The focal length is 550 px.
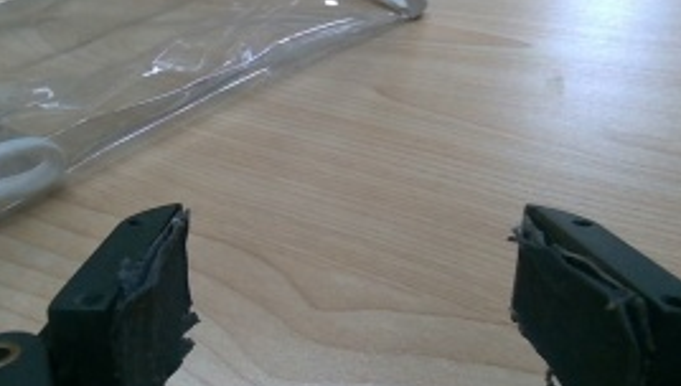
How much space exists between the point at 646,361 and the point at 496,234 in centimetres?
12.0

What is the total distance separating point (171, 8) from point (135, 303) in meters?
0.277

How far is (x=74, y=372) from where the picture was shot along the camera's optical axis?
0.065 meters

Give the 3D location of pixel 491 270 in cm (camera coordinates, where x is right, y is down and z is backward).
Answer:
(4.8, 2.5, -17.9)

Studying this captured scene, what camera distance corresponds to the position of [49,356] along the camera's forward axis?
0.208 feet

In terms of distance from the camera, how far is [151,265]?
0.078 meters

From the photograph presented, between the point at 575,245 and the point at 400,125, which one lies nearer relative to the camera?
the point at 575,245

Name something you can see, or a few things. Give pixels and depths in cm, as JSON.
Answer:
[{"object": "bag", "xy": [24, 46], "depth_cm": 29.3}]

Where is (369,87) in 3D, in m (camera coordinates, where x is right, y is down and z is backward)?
(0.012, -0.047, -0.249)

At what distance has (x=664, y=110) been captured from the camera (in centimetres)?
22.6

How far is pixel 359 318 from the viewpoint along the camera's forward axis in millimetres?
169

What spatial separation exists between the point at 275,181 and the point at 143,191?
52mm

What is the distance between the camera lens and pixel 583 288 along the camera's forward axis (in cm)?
8.0

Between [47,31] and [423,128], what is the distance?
22.2 cm

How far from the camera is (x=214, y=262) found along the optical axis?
186 millimetres

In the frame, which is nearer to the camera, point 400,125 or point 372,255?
point 372,255

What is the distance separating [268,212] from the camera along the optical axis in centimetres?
20.2
